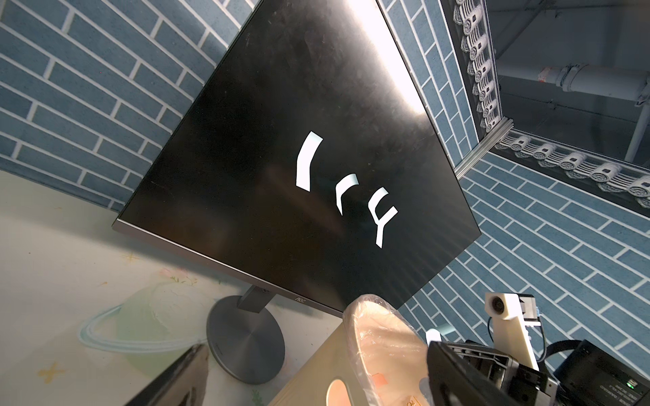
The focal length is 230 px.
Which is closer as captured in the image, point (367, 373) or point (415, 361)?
point (367, 373)

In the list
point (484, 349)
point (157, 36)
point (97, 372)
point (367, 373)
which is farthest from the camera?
point (157, 36)

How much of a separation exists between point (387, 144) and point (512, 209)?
0.680m

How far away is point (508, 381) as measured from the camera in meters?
0.248

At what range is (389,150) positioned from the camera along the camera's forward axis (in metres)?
0.331

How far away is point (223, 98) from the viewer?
0.231 metres

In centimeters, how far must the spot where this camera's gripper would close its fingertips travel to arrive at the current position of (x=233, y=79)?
23.5

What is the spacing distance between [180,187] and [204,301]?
0.326 m

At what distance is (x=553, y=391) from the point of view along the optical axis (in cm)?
23.3

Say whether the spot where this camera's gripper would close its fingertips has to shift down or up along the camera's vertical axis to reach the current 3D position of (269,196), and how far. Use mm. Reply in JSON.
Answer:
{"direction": "up", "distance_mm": 75}

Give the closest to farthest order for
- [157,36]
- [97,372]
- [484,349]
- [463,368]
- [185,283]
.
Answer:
[463,368]
[484,349]
[97,372]
[157,36]
[185,283]

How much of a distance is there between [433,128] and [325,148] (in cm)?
17.0

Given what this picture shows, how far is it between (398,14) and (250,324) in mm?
738

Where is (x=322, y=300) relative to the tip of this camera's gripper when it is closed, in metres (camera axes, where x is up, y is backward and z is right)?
(-0.112, -0.374, 0.010)

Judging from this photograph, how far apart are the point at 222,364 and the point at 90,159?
1.535 ft

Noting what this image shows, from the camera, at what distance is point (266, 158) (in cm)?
27.8

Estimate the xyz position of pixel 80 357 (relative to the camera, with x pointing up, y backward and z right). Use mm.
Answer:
(-177, -305, -321)

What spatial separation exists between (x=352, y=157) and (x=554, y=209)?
0.743 metres

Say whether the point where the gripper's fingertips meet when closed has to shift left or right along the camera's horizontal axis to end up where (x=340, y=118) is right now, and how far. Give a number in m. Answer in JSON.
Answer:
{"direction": "right", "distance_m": 0.028}

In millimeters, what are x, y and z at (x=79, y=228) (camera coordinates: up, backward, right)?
(-19, -428, -451)

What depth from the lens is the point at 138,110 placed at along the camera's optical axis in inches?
17.69

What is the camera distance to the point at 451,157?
0.841 m

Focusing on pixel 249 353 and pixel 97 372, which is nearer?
pixel 97 372

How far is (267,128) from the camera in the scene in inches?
10.24

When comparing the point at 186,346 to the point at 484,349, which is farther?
the point at 186,346

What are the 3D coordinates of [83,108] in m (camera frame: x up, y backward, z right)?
(0.188, -0.419, -0.433)

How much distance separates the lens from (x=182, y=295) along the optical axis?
0.472 m
